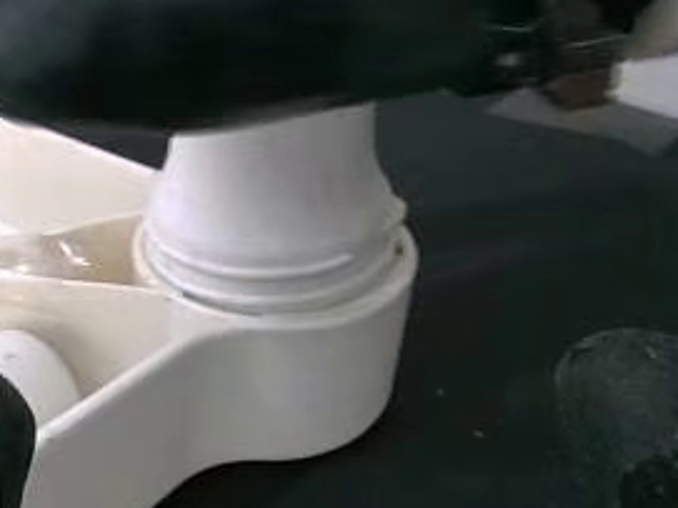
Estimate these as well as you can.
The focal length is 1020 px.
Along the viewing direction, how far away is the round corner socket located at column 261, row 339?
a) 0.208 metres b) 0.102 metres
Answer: a) 0.208 metres
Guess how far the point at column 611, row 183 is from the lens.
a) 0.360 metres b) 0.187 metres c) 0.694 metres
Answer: a) 0.360 metres
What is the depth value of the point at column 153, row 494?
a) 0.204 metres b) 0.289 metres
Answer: a) 0.204 metres
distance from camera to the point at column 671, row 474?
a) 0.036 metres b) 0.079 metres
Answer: b) 0.079 metres
